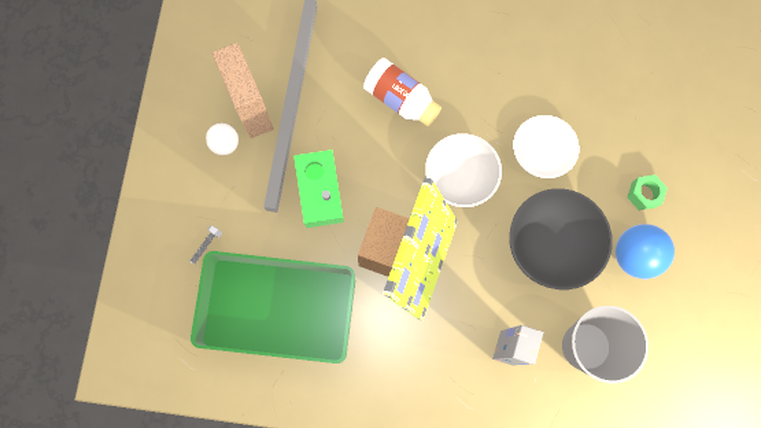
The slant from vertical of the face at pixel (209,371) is 90°.
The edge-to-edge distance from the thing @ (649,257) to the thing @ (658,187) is 0.03 meters.
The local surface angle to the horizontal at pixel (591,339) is 0°.
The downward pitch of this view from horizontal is 76°.
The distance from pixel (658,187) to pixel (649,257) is 0.11 meters.
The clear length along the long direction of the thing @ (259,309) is 0.17 meters.
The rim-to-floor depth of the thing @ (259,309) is 0.04 meters.
